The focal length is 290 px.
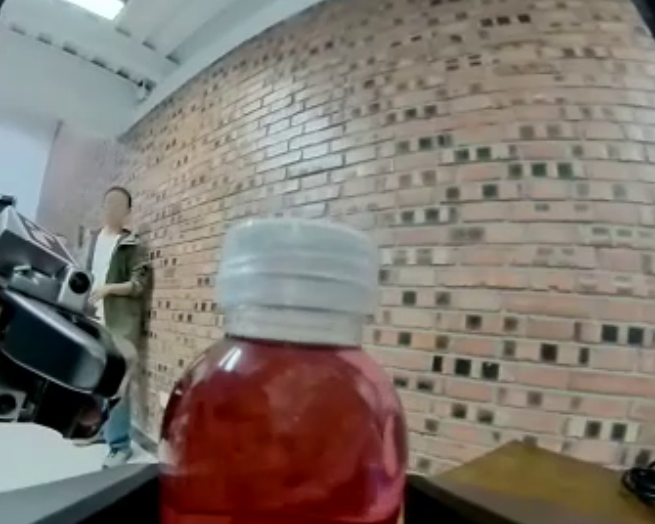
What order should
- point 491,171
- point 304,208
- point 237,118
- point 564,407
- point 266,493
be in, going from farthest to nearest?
point 237,118 > point 304,208 > point 491,171 > point 564,407 > point 266,493

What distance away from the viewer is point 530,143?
77.3 centimetres

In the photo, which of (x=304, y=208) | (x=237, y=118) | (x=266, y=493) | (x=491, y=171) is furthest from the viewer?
(x=237, y=118)

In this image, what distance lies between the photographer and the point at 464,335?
77.2 centimetres

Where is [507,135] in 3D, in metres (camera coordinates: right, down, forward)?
(0.521, -0.385, 0.810)

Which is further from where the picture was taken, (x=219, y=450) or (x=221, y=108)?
(x=221, y=108)

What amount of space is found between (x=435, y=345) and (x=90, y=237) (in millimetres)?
1838

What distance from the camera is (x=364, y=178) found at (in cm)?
102.5

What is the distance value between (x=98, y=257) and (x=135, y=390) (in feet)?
2.922

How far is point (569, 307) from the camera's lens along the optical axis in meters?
0.651

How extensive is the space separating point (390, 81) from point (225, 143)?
83.3 centimetres

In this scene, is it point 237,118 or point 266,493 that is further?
point 237,118

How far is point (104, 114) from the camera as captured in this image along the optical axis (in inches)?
84.76

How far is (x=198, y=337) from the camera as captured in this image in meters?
1.325

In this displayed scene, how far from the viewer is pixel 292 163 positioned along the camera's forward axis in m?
1.200

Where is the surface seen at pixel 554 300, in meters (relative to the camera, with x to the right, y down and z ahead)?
(0.587, 0.071, 0.675)

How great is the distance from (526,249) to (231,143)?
132.2 cm

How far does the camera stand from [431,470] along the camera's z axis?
2.357ft

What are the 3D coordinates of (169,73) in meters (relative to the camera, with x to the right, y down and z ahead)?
(-1.169, -1.536, 2.031)

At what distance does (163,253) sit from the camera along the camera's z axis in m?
1.594

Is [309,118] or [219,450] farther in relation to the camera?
[309,118]

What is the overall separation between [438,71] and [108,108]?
2.646 m

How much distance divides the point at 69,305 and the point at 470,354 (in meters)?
0.855
